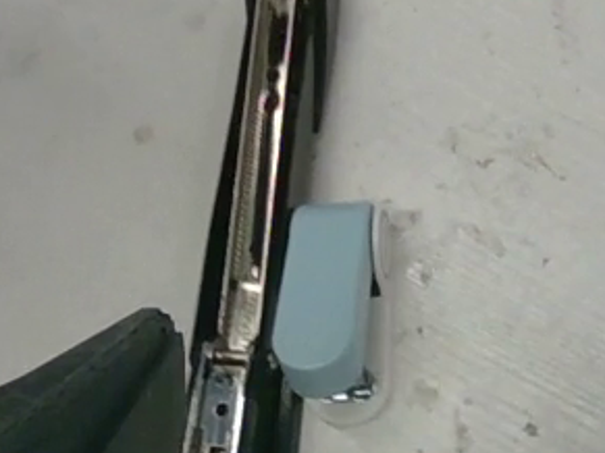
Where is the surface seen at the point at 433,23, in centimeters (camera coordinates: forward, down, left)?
(31.1, -7.1, -4.6)

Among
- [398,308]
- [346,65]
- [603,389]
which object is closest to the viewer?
[603,389]

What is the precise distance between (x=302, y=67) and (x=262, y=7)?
0.99 inches

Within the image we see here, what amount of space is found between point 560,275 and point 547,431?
48 millimetres

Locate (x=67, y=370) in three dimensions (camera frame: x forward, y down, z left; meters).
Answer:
(0.115, 0.018, 0.028)

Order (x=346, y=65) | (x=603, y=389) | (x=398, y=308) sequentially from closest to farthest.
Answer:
1. (x=603, y=389)
2. (x=398, y=308)
3. (x=346, y=65)

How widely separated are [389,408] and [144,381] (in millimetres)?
156

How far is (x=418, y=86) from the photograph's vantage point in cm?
30.5

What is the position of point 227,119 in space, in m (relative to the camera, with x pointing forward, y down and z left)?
(0.320, -0.037, 0.025)

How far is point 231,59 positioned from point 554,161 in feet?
0.394

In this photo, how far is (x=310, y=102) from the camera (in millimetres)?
300

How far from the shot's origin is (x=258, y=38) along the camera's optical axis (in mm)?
296

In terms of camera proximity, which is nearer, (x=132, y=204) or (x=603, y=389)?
(x=603, y=389)

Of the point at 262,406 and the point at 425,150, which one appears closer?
the point at 262,406

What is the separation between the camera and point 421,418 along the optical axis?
273 millimetres

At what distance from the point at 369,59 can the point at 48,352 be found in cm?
14.6

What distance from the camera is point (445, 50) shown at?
0.306 metres

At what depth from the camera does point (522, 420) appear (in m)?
0.265

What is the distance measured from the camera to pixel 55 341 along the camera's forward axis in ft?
1.025

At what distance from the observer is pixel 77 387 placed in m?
0.109

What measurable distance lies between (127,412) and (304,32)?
194 mm

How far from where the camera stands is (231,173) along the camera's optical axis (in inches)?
11.26
